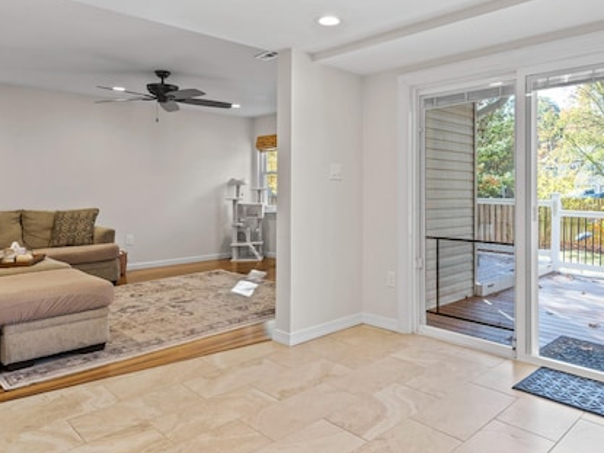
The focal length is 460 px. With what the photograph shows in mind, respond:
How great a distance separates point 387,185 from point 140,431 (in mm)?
2537

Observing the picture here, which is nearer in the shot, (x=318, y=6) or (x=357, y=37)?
(x=318, y=6)

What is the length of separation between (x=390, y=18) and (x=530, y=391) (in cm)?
238

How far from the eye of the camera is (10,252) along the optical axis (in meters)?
4.22

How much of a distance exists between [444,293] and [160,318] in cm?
253

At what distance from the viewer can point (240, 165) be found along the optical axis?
8.06 meters

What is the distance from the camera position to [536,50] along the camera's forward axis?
283cm

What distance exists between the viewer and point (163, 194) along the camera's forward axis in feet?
23.6

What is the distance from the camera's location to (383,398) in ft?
8.57

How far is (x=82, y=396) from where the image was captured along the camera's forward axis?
2.73 m

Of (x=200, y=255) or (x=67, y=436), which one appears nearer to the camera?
(x=67, y=436)

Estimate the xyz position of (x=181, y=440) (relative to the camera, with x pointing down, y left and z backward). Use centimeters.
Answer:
(100, 56, -224)

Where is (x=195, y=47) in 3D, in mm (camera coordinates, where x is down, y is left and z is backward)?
(-1634, 961, -4130)

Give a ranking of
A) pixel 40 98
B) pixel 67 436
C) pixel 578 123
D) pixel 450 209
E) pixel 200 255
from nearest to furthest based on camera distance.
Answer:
pixel 67 436, pixel 578 123, pixel 450 209, pixel 40 98, pixel 200 255

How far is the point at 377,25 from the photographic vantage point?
9.42 ft

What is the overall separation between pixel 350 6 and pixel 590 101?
162 centimetres

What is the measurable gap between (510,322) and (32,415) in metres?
3.12

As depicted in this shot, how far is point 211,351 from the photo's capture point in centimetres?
342

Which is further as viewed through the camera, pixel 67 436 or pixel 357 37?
pixel 357 37

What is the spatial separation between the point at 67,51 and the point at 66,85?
1600mm

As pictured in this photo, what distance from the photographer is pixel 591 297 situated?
3.11 meters

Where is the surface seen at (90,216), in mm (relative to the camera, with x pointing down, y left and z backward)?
(-143, 2673, -5965)

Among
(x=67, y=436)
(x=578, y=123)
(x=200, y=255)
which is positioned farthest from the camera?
(x=200, y=255)
